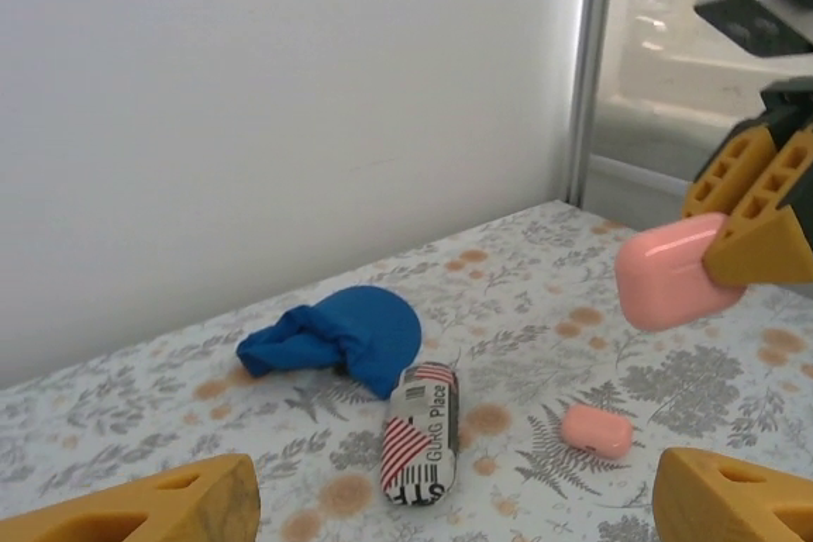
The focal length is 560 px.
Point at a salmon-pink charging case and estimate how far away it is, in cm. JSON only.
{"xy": [665, 287], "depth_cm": 23.0}
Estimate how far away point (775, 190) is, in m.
0.222
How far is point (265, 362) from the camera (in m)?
0.541
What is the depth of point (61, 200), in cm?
55.6
